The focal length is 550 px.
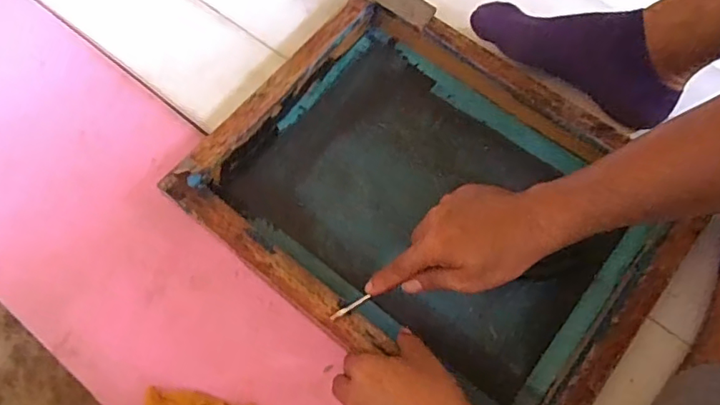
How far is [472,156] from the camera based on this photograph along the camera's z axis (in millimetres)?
613

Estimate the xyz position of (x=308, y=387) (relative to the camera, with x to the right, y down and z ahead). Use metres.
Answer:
(-0.050, 0.177, 0.522)

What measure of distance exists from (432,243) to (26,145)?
0.455 meters

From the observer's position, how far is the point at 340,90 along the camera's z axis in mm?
634

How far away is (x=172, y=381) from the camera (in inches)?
20.11

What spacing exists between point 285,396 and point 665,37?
0.499 metres

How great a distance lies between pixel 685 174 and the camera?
16.02 inches

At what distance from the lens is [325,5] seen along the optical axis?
2.282ft

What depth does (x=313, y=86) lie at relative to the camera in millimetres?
633

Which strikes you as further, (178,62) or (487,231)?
(178,62)

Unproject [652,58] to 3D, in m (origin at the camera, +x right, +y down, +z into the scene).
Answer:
(0.289, -0.142, 0.560)

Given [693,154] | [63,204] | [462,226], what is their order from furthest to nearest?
[63,204] → [462,226] → [693,154]

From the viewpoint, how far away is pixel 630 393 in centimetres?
52.7

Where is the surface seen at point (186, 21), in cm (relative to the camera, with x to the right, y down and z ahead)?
(-21.2, -22.1, 67.8)

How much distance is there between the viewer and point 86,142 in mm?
601

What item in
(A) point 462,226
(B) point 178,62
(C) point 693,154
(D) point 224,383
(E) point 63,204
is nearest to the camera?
(C) point 693,154

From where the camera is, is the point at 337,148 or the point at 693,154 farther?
the point at 337,148

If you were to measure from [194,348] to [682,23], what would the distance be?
0.553 meters

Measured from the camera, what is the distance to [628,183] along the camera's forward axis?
0.421m

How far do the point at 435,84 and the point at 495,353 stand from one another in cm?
30.7

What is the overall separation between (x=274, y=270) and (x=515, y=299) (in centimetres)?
24.8

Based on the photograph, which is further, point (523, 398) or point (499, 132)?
point (499, 132)

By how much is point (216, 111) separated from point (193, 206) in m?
0.129
